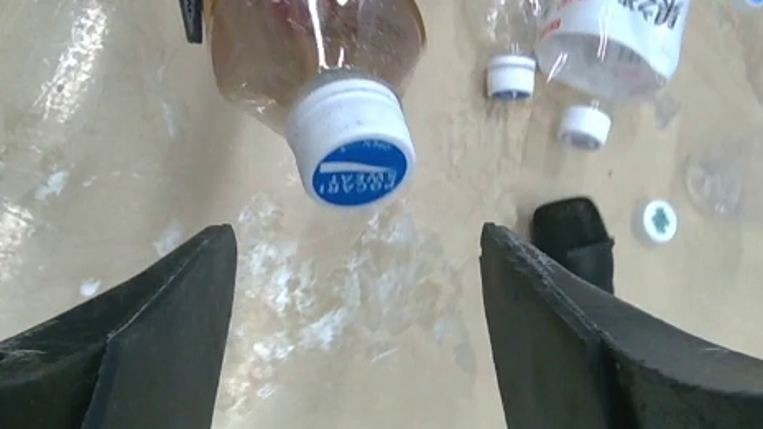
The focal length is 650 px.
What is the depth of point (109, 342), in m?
0.08
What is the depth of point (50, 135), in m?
0.35
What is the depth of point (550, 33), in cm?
41.4
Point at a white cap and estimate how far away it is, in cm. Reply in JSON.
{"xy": [347, 132], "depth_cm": 15.3}
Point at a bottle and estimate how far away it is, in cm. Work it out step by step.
Position in the image: (314, 25)
Endpoints: (206, 15), (412, 1)
Size in the image = √((412 - 206)² + (15 - 1)²) = 206 px
True size ≈ 5.9 cm
Distance = focal length × true size / size in the image = 650 × 5.9 / 206 = 18.6 cm
